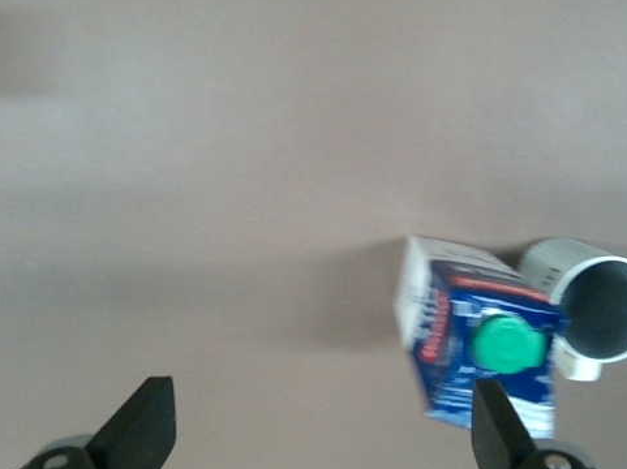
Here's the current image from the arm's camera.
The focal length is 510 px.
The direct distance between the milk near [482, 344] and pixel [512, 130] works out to 24.7 cm.
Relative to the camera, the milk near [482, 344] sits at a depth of 26.1 cm.
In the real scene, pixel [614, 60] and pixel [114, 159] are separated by 45.7 cm, point to point.
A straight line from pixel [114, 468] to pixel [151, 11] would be 42.1 cm long.
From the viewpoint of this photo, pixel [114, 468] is 12.1 cm away.
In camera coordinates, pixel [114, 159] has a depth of 47.2 cm.
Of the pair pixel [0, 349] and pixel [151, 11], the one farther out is pixel [0, 349].
